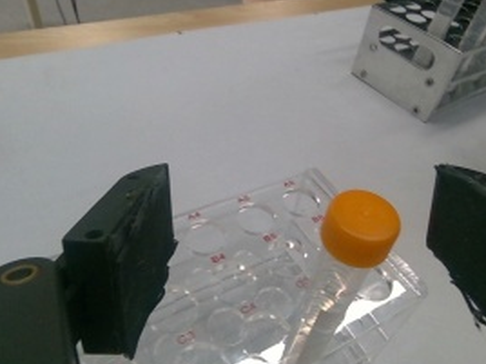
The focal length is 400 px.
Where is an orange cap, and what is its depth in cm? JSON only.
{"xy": [361, 223], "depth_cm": 10.7}
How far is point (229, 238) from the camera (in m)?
0.165
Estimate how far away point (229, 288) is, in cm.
14.8
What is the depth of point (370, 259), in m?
0.108
